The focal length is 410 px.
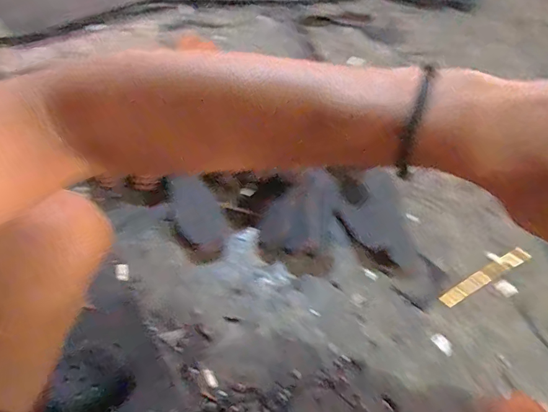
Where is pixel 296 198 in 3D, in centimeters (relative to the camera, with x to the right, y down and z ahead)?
(4.3, -1.4, 77.8)

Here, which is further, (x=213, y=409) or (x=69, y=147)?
(x=213, y=409)

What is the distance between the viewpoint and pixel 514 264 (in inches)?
31.26

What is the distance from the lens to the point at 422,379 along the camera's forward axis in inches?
26.11

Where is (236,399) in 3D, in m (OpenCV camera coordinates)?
(-0.059, 0.302, 0.640)

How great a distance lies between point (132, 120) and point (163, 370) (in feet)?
1.769

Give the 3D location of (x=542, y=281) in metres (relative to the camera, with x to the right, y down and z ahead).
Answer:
(0.536, 0.150, 0.819)

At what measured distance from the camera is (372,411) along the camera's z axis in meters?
0.631

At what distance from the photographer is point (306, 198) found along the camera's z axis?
774mm

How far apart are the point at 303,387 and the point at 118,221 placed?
1.473ft

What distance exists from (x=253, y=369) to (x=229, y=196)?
325 mm

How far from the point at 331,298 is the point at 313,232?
0.123 m

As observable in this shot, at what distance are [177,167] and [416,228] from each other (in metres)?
0.678

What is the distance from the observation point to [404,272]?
2.532 feet

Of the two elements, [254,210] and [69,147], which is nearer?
[69,147]

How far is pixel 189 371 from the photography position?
2.155ft

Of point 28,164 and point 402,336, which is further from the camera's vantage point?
point 402,336

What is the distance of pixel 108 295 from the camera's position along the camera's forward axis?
70.3cm

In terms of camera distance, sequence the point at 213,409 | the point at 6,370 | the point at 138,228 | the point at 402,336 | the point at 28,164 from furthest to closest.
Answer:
1. the point at 138,228
2. the point at 402,336
3. the point at 213,409
4. the point at 6,370
5. the point at 28,164

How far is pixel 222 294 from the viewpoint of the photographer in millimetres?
721

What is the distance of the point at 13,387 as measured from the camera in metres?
0.367

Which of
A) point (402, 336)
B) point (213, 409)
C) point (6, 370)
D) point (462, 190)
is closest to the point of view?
point (6, 370)

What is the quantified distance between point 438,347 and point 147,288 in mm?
512
